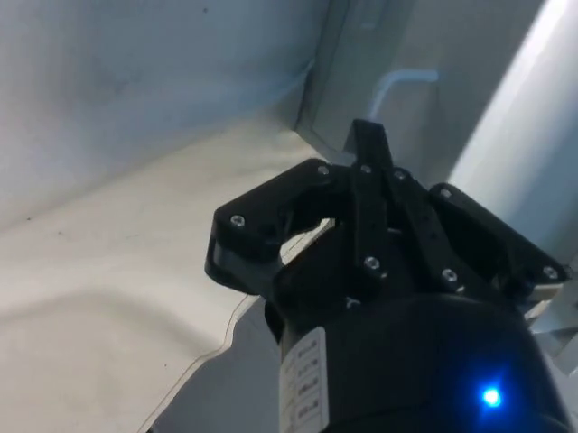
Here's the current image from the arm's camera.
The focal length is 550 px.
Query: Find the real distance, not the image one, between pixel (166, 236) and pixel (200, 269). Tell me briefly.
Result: Roughly 89 millimetres.
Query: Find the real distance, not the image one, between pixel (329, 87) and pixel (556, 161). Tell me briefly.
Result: Roughly 229 millimetres.
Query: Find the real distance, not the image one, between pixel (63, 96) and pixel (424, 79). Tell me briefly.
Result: Roughly 274 millimetres.
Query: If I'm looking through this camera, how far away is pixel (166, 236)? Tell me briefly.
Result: I'd estimate 563 millimetres.
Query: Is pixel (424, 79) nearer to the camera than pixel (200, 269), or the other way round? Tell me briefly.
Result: Pretty sure it's pixel (424, 79).
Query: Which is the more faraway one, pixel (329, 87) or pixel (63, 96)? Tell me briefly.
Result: It's pixel (329, 87).
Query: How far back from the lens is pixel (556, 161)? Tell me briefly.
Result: Its depth is about 381 millimetres.
